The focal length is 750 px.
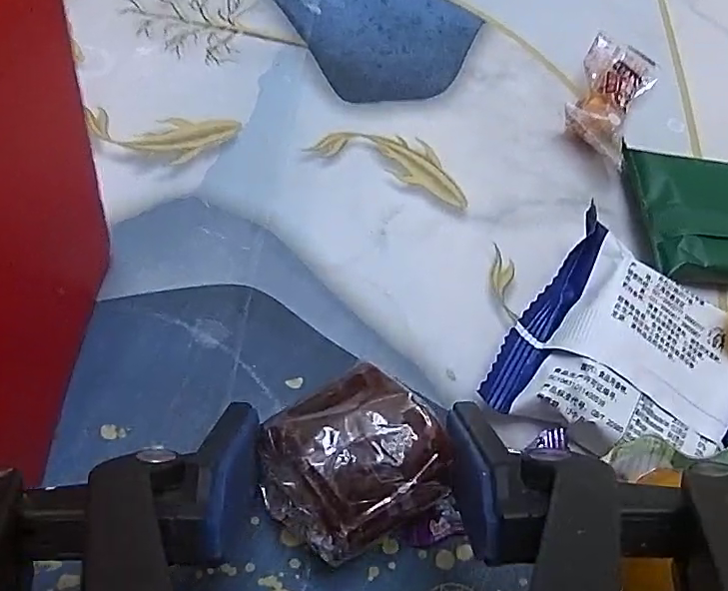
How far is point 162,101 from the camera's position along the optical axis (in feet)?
0.73

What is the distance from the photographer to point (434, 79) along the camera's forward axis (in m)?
0.25

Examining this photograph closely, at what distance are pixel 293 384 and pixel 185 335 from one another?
1.21 inches

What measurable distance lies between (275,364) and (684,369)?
11.0 centimetres

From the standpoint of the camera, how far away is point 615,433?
0.18 meters

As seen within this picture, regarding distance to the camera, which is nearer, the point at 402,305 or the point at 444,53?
the point at 402,305

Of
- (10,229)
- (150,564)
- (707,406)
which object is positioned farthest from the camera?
(707,406)

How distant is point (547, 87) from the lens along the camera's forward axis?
0.25 metres

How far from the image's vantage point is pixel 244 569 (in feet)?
0.54

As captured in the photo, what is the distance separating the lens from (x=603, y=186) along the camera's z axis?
23.7 centimetres

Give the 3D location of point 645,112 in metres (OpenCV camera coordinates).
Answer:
(0.105, -0.066, 0.257)

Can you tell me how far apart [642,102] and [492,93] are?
62 mm

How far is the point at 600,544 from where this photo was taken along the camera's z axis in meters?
0.08

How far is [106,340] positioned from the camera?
0.606 feet

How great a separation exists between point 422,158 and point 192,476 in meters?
0.15

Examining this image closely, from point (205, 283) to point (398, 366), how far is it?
0.184 feet

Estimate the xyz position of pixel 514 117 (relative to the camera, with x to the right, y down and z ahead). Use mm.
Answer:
(51, -60, 244)

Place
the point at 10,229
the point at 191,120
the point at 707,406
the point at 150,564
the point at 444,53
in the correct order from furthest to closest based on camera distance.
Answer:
the point at 444,53
the point at 191,120
the point at 707,406
the point at 10,229
the point at 150,564

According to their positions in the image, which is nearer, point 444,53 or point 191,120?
point 191,120

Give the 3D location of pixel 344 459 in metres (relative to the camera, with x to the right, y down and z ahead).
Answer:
(-0.004, 0.031, 0.141)

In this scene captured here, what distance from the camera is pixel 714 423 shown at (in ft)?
0.61

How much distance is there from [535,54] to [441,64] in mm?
39

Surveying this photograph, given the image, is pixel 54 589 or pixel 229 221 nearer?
pixel 54 589
